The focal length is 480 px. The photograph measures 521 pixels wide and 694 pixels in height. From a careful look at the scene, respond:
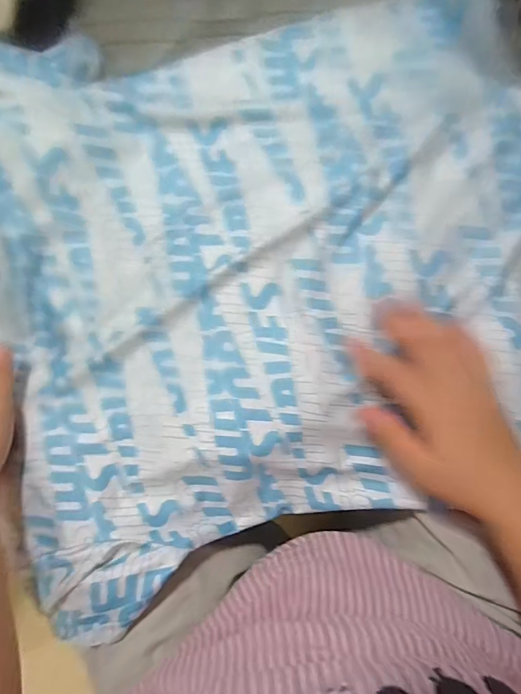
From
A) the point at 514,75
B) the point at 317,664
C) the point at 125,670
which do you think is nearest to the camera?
the point at 317,664

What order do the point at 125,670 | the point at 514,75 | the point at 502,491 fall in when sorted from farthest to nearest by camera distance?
the point at 514,75
the point at 125,670
the point at 502,491

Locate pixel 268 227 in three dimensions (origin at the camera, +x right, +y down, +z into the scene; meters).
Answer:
(0.007, -0.100, 0.441)

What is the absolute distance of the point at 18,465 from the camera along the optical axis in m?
0.415

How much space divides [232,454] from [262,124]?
0.295 metres

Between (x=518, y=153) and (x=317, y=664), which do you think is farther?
(x=518, y=153)

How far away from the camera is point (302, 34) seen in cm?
47.9

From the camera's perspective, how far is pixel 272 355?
1.365 feet

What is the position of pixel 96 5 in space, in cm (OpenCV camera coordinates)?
(-15.8, -32.1, 51.9)

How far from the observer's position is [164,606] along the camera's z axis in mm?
409

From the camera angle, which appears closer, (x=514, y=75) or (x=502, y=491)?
(x=502, y=491)

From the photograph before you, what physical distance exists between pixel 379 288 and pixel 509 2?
0.807ft

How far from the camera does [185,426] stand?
0.415m

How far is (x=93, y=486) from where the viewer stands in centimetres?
40.9

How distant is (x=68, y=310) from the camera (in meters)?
0.451

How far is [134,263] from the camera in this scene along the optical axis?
453 mm

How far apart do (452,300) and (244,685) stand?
332 millimetres

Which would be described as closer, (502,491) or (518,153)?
(502,491)

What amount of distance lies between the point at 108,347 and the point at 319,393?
0.192 metres

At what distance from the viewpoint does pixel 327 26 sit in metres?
0.478

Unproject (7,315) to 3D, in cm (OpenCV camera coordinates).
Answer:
(-24.0, -2.5, 47.1)

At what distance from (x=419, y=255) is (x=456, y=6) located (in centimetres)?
20.7

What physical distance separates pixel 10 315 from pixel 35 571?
0.785 feet
